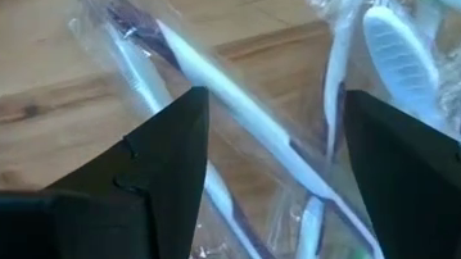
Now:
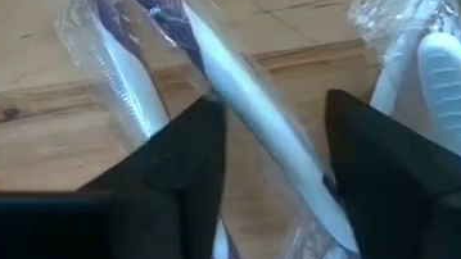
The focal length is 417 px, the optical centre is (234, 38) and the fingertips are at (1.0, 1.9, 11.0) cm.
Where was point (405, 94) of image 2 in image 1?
[354, 56]
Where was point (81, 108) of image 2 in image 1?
[95, 100]
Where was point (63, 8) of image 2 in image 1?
[77, 13]
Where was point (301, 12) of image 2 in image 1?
[275, 0]
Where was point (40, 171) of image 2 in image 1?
[61, 160]
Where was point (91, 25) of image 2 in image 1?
[102, 27]
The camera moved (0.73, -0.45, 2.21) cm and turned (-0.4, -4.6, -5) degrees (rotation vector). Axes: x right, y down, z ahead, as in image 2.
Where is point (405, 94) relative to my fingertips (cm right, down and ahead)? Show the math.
In image 1: (354, 56)
Lens distortion: small
With the camera's turn undone = (354, 56) rotated by (0.4, 4.6, 5) degrees = (389, 66)
Shift in y = 66 − 94 = -28 px
Pixels from centre = 66 − 38 = 28 px
Depth = (focal length × move down − pixels from centre × move ahead) ÷ shift = (417 × (-0.45) − 28 × 2.21) ÷ (-28) = (-187.65 − 61.88) ÷ (-28) = -249.53 ÷ (-28) = 8.9 cm
Right of the camera = (x − centre x) × depth ÷ focal length = (405 − 234) × 8.9 ÷ 417 = 3.6 cm
Down from the camera = (y − centre y) × depth ÷ focal length = (94 − 38) × 8.9 ÷ 417 = 1.2 cm
From the fingertips = (right, down, depth) − fingertips = (3.6, 1.2, 8.9) − (1.0, 1.9, 11.0) = (2.6, -0.7, -2.1) cm
Is that point where the fingertips would close? maybe
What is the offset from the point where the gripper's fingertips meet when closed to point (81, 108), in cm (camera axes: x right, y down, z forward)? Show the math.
In image 1: (95, 100)
Lens distortion: small
With the camera's turn undone = (95, 100) rotated by (0.4, 4.6, 5) degrees = (127, 85)
Shift in x = 127 − 81 = 46 px
Pixels from centre = 127 − 234 = -107 px
Depth = (focal length × move right − pixels from centre × move ahead) ÷ shift = (417 × 0.73 − (-107) × 2.21) ÷ 46 = (304.41 − (-236.47)) ÷ 46 = 540.88 ÷ 46 = 11.8 cm
Right of the camera = (x − centre x) × depth ÷ focal length = (81 − 234) × 11.8 ÷ 417 = -4.3 cm
Down from the camera = (y − centre y) × depth ÷ focal length = (108 − 38) × 11.8 ÷ 417 = 2.0 cm
From the fingertips = (right, down, depth) − fingertips = (-4.3, 2.0, 11.8) − (1.0, 1.9, 11.0) = (-5.3, 0.1, 0.8) cm
Is that point where the fingertips would close? no
